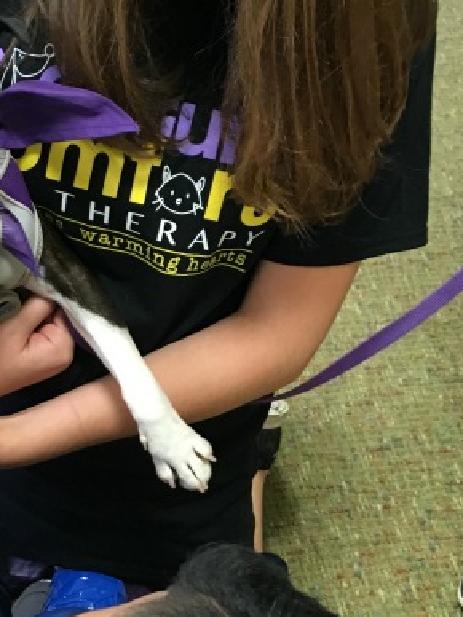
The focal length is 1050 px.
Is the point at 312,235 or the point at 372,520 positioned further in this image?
the point at 372,520

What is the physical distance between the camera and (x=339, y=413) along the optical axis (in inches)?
76.8

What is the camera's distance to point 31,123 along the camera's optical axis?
1.00 meters

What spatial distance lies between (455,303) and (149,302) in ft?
3.91

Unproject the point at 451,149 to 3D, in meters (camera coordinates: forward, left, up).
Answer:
(2.58, -0.53, 0.38)

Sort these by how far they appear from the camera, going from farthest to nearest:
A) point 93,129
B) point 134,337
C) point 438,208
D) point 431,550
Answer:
1. point 438,208
2. point 431,550
3. point 134,337
4. point 93,129

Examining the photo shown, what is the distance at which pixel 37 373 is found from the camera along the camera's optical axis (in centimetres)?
110

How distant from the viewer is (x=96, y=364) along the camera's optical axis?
1.20 m

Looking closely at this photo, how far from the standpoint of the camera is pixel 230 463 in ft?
4.21

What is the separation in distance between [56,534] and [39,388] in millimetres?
181

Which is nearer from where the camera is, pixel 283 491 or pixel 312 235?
pixel 312 235

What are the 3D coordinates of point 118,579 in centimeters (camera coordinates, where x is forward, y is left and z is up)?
(126, 14, -33)

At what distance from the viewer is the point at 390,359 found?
2.06 meters

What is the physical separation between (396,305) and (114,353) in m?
1.17

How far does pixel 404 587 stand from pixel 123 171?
95 centimetres

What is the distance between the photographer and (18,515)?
1255mm

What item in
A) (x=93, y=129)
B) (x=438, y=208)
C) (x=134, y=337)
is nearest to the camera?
(x=93, y=129)

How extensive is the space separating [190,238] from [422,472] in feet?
3.14

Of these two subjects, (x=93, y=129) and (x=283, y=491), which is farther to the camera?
(x=283, y=491)

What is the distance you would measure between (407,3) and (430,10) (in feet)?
0.14

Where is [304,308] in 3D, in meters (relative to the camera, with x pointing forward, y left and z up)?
(1.18, -0.08, 0.00)

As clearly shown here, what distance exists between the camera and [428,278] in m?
2.24

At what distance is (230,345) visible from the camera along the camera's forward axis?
45.5 inches
